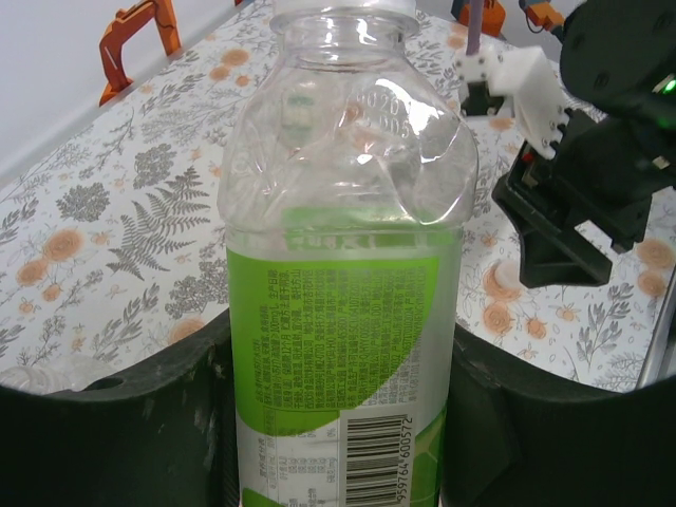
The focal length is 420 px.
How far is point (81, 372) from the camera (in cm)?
39.3
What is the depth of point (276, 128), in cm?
8.1
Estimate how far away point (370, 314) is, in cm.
7.9
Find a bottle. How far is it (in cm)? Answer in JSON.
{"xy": [345, 192], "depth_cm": 7.6}
